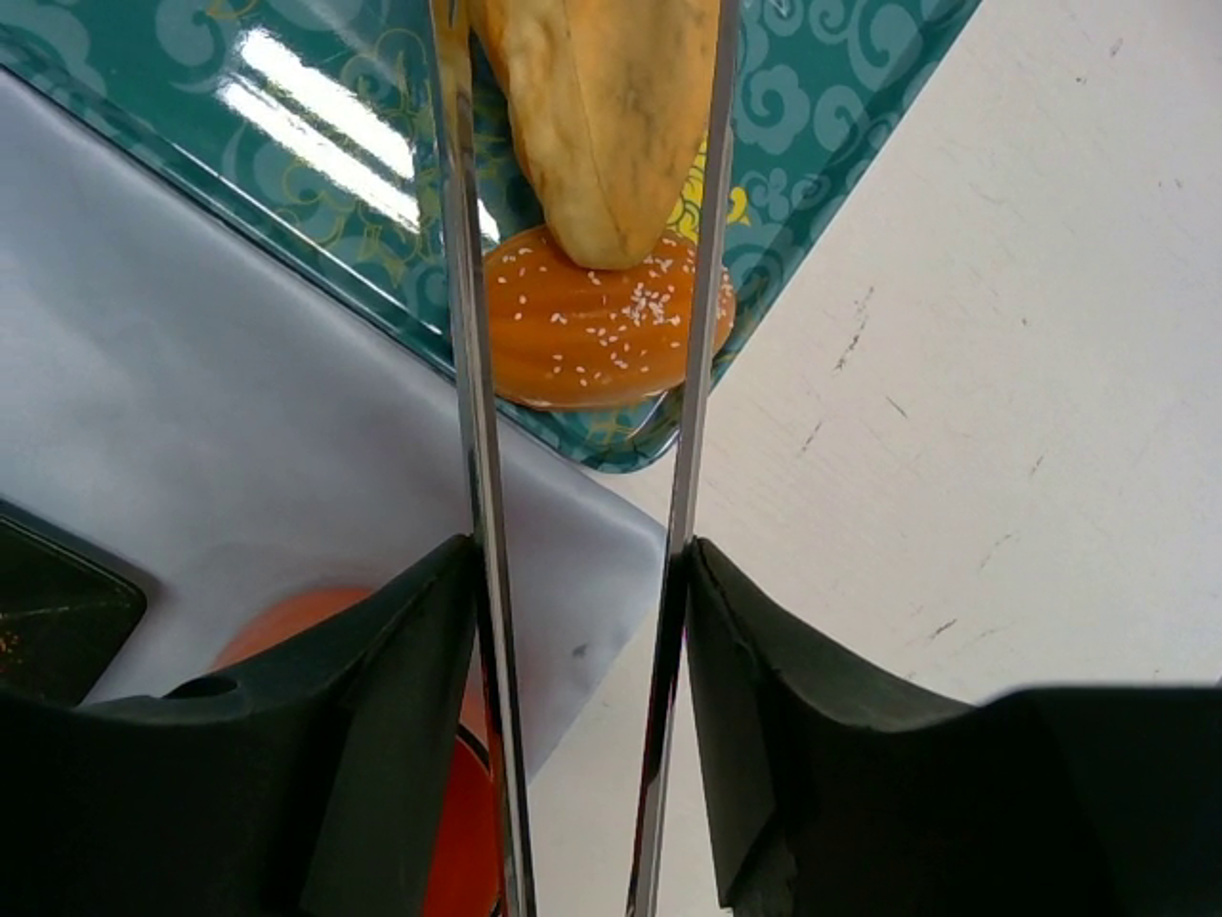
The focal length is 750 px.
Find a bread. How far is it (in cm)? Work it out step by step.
Position in the image: (583, 339)
Edge pixels: (489, 319), (690, 319)
Span in the image = 690 − 489 = 201 px
True span ≈ 5.5 cm
Distance = focal length × true span ÷ span in the image = 750 × 5.5 ÷ 201 = 20.5 cm
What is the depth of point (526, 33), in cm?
17.1
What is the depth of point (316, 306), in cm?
21.0
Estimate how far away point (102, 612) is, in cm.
19.9
